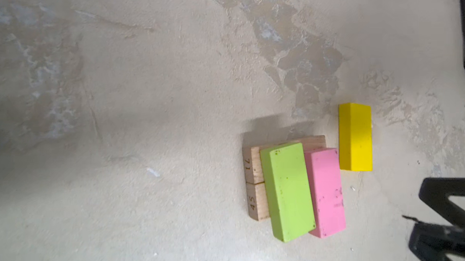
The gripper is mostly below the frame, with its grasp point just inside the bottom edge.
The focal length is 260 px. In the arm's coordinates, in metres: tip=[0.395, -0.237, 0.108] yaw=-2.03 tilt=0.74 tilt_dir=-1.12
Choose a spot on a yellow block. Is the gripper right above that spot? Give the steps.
Yellow block: pixel (354, 113)
Spot straight below the gripper: (187, 201)
Gap right in the picture ~ 0.157 m
Gap up in the picture ~ 0.062 m
Picture right, in the arm's axes = (cos(yaw), sin(yaw)) = (cos(-2.03), sin(-2.03)) = (-0.443, -0.896)
Picture up, in the arm's axes = (-sin(yaw), cos(yaw)) = (0.896, -0.443)
Move = gap right * picture right + gap up * picture up = 0.157 * (-0.443, -0.896) + 0.062 * (0.896, -0.443) = (-0.014, -0.168) m
New position = tip + move = (0.395, -0.237) + (-0.014, -0.168) = (0.381, -0.405) m
Length of the move = sqrt((-0.014)**2 + (-0.168)**2) = 0.169 m
Lined up (within 0.02 m)? 0.169 >= 0.02, so no
